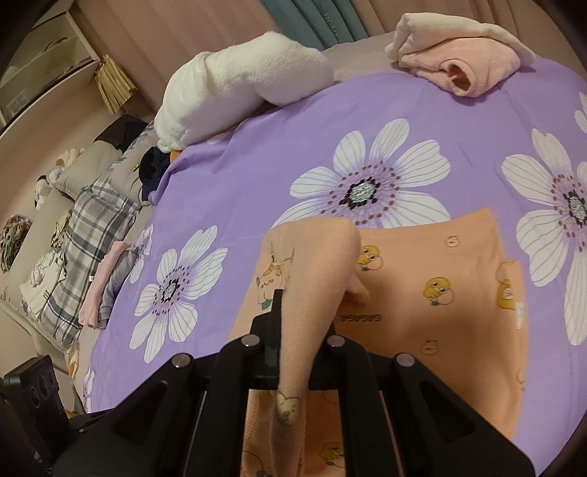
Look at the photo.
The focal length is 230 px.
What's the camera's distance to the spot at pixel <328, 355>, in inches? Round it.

3 inches, roughly.

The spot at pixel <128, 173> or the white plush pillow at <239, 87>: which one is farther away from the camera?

The spot at pixel <128, 173> is more distant.

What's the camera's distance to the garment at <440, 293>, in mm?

That's 144 millimetres.

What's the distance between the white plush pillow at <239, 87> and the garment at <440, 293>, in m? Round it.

Somewhere around 0.44 metres.

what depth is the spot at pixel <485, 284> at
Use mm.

Close to 121 millimetres.

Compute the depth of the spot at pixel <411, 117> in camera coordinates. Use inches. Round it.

The spot at pixel <411, 117> sits about 10 inches away.

